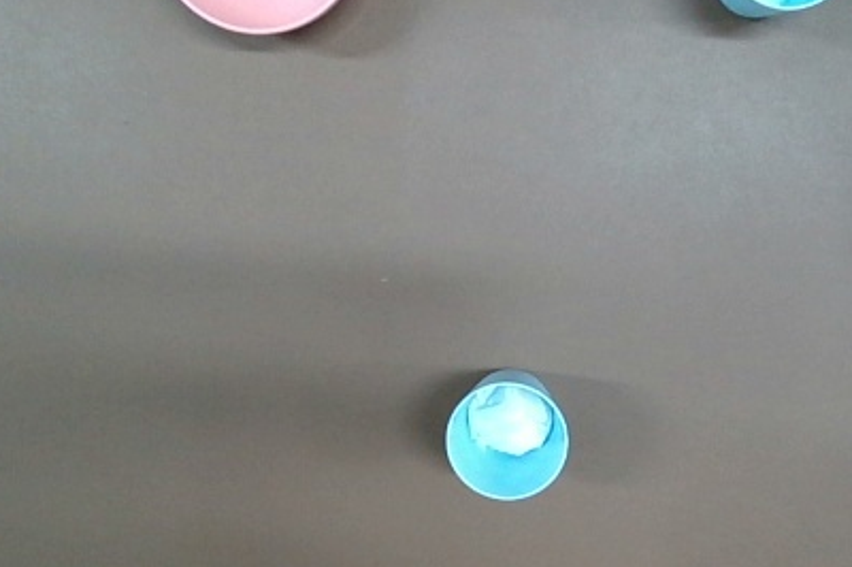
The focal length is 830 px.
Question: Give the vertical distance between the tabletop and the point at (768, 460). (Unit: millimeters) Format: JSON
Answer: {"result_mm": 0}

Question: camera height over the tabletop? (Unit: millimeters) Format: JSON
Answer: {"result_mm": 565}

